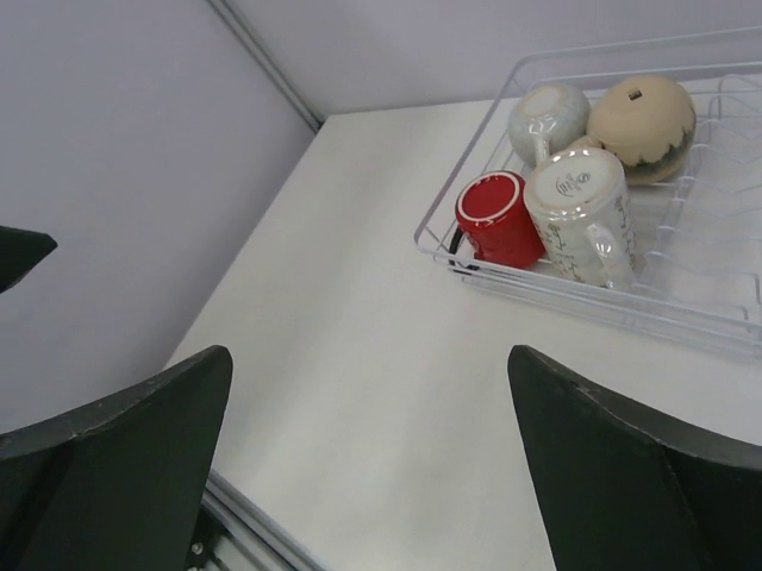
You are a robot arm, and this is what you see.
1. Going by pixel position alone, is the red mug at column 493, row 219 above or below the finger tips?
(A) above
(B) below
(A)
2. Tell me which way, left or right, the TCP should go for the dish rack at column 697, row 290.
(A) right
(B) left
(A)
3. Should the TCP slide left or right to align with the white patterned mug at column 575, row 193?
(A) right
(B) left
(A)
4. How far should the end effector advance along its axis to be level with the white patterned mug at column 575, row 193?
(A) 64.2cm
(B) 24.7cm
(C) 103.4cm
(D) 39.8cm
(B)
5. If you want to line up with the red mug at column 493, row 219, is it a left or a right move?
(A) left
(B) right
(B)
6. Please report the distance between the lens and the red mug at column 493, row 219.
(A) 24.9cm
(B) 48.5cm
(B)
